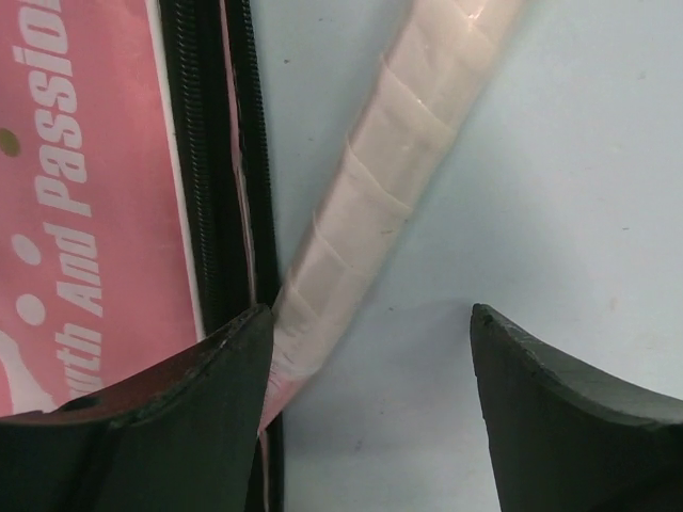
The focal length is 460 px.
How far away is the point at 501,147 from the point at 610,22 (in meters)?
0.039

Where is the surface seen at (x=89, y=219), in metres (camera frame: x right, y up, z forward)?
(-0.079, 0.012, 0.150)

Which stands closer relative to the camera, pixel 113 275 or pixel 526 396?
pixel 526 396

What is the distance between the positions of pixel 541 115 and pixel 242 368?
103mm

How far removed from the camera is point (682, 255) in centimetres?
12.1

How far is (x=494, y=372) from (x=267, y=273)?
0.085m

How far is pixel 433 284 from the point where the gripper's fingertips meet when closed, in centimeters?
2.4

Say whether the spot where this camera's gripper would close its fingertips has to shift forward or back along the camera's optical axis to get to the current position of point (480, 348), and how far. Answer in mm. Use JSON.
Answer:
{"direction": "back", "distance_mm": 19}

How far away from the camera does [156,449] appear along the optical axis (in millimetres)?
72

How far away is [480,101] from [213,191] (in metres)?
0.082

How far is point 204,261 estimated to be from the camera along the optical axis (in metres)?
0.146

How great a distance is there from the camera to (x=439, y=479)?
0.194m

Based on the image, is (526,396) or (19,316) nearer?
(526,396)

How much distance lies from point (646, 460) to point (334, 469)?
0.189m

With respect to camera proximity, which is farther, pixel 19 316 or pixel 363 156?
pixel 19 316

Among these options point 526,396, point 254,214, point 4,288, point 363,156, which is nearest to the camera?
point 526,396

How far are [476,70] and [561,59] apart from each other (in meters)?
0.023

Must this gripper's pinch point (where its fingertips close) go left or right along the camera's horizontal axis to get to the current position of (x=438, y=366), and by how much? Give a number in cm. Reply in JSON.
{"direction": "right", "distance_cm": 2.6}

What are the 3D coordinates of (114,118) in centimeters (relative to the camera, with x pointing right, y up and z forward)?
(-6.2, 3.8, 13.1)

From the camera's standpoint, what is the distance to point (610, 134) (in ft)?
0.382

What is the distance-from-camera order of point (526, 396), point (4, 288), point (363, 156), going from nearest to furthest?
point (526, 396), point (363, 156), point (4, 288)

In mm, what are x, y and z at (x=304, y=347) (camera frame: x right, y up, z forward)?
(-12, -31, 159)

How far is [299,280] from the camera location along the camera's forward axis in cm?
14.9

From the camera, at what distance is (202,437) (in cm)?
8.9

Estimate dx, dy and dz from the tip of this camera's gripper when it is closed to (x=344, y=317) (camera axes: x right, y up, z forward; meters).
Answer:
(-0.009, -0.002, 0.004)

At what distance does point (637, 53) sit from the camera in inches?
4.21

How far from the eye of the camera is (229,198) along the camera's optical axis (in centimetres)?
14.5
